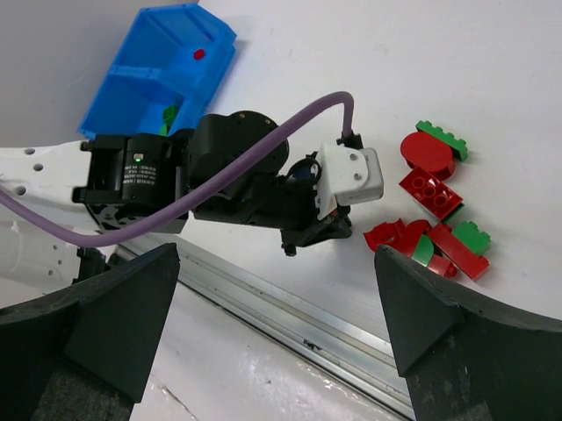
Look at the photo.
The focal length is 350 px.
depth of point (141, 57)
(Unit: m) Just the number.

0.762

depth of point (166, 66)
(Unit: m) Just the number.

0.809

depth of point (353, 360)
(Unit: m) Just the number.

0.406

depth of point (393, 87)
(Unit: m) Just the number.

0.481

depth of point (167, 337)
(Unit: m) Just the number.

0.554

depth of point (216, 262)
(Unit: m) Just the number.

0.558

